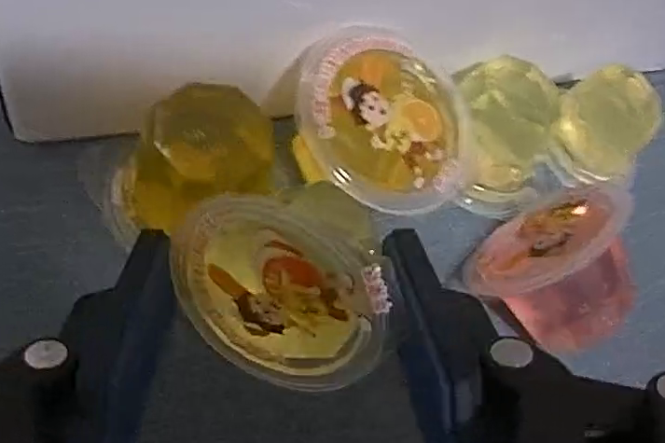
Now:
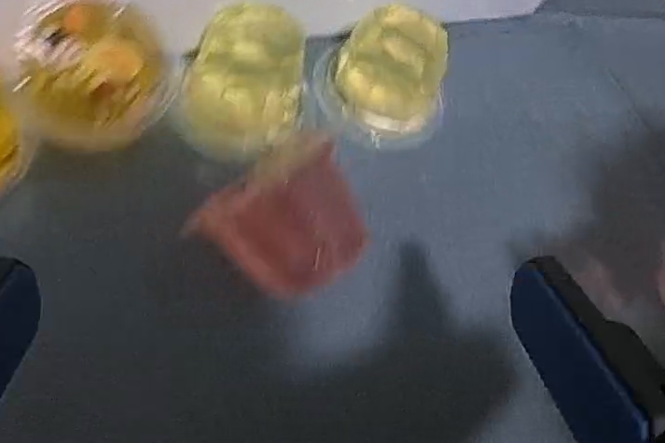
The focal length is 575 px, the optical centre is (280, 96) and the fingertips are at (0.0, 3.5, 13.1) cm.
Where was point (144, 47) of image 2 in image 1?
[440, 103]
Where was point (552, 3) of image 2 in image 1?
out of view
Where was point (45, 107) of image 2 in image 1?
[345, 164]
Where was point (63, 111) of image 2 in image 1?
[364, 170]
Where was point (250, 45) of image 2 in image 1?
[503, 101]
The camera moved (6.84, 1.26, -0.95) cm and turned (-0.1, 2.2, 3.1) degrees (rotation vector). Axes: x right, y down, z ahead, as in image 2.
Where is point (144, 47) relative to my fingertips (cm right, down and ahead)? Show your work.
In image 1: (440, 103)
Lens distortion: small
Corrected for the turn = (440, 103) rotated by (0.1, -2.2, -3.1) degrees = (417, 94)
Shift in x = 417 - 144 = 273 px
Pixels from centre = 417 - 280 = 137 px
Depth = (focal length * move right - pixels from centre * move ahead) / shift = (575 * 6.84 - 137 * (-0.95)) / 273 = (3933 - (-130.15)) / 273 = 4063.15 / 273 = 14.9 cm
Right of the camera = (x - centre x) * depth / focal length = (144 - 280) * 14.9 / 575 = -3.5 cm
Down from the camera = (y - centre y) * depth / focal length = (47 - 96) * 14.9 / 575 = -1.3 cm
From the fingertips = (right, down, depth) - fingertips = (-3.5, -1.3, 14.9) - (0.0, 3.5, 13.1) = (-3.5, -4.8, 1.8) cm
Between the fingers? no
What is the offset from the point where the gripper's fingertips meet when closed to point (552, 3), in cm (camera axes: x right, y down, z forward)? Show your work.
In image 1: out of view, so can't triangulate
Estimated depth: about 25.9 cm
Right of the camera: about 13.4 cm
Down from the camera: about -4.6 cm
From the fingertips = (right, down, depth) - fingertips = (13.4, -4.6, 25.9) - (0.0, 3.5, 13.1) = (13.4, -8.1, 12.8) cm
Between the fingers? no
